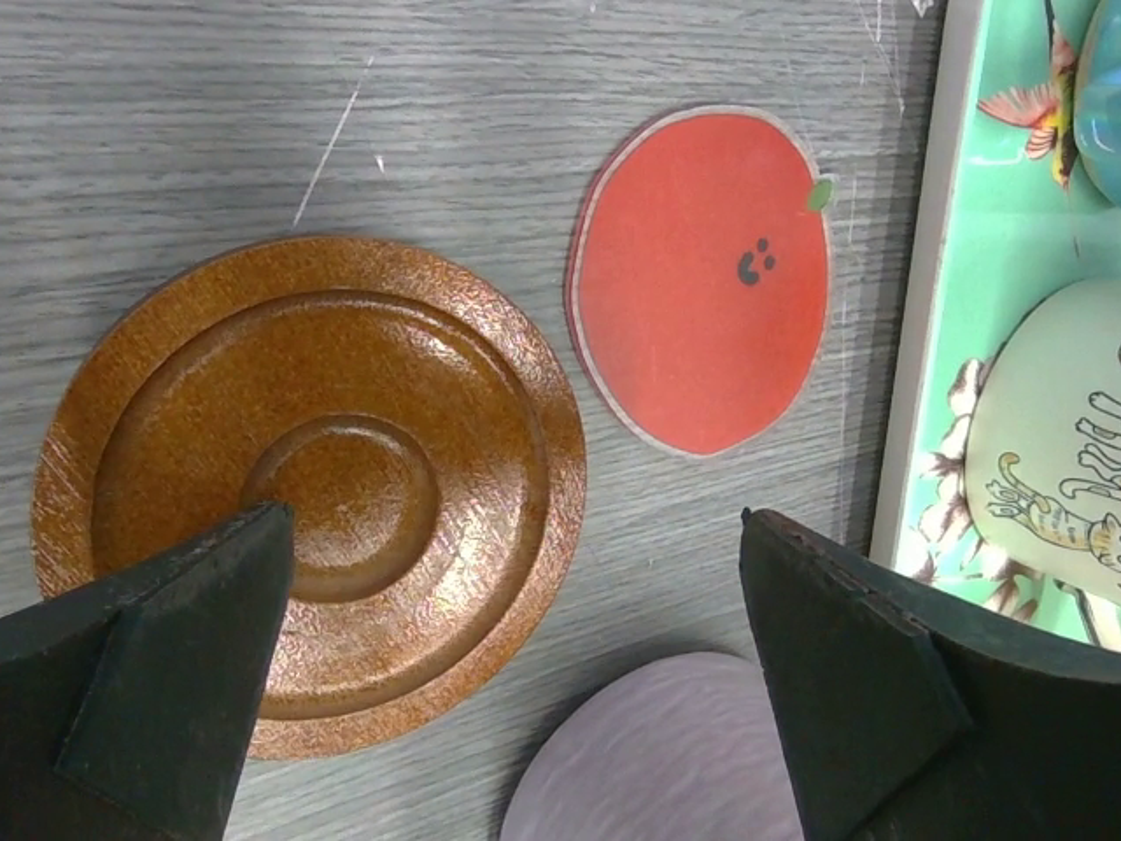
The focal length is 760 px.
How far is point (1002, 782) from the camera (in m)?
0.07
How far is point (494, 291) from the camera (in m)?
0.15
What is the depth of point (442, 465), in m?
0.16
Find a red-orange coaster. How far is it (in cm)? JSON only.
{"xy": [699, 263], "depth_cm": 18.6}
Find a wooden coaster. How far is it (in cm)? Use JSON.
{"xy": [323, 377], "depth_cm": 14.4}
